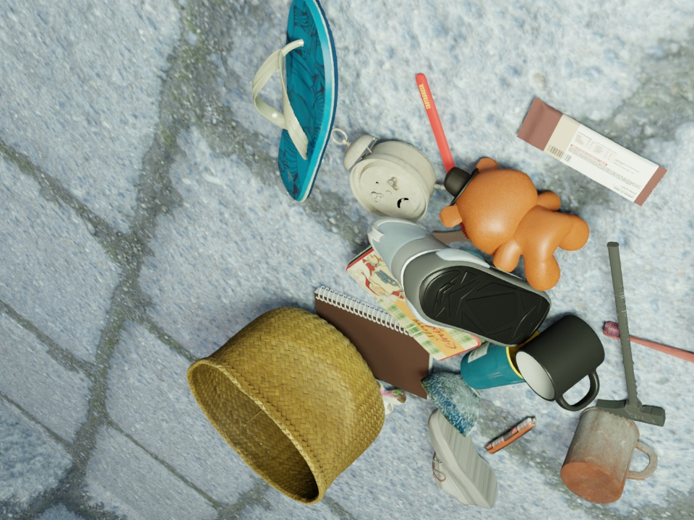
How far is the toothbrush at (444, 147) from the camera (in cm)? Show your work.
Edges: (426, 77), (452, 242)
True size across the view ≈ 19.9 cm
Size in pixels = √((452 − 426)² + (242 − 77)²) = 167 px
Focal length ≈ 660 px
Distance from the camera = focal length × true size ÷ size in pixels = 660 × 19.9 ÷ 167 = 78.6 cm
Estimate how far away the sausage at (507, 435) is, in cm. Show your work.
Edges: (486, 451), (535, 418)
True size across the view ≈ 9.8 cm
Size in pixels = √((535 − 486)² + (451 − 418)²) = 59 px
Distance from the camera = focal length × true size ÷ size in pixels = 660 × 9.8 ÷ 59 = 109.6 cm
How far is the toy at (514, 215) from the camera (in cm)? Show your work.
Edges: (454, 167), (571, 250)
True size across the view ≈ 16.3 cm
Size in pixels = √((571 − 454)² + (250 − 167)²) = 143 px
Distance from the camera = focal length × true size ÷ size in pixels = 660 × 16.3 ÷ 143 = 75.2 cm
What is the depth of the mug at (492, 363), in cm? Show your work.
Edges: (460, 374), (521, 374)
True size across the view ≈ 8.7 cm
Size in pixels = 521 − 460 = 61 px
Distance from the camera = focal length × true size ÷ size in pixels = 660 × 8.7 ÷ 61 = 94.1 cm
